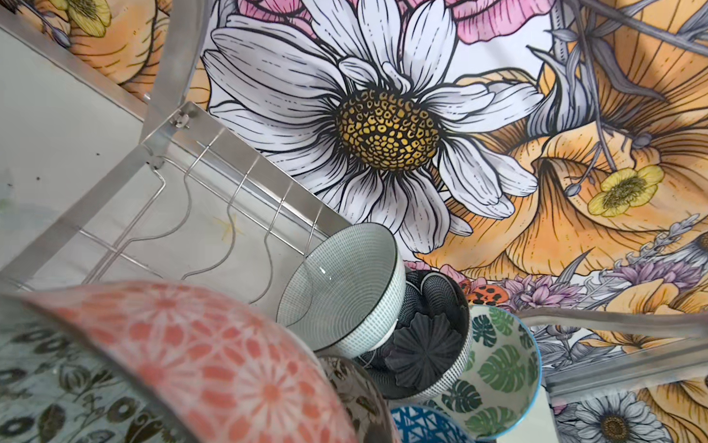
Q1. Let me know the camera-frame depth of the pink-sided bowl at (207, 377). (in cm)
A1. about 5.6 centimeters

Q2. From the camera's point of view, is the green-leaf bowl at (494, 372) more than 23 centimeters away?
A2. yes

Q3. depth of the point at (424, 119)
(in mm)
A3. about 322 millimeters

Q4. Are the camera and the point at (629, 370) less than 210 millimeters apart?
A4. no

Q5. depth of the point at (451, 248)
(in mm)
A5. about 426 millimeters

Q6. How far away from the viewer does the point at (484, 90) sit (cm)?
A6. about 30.1 centimeters

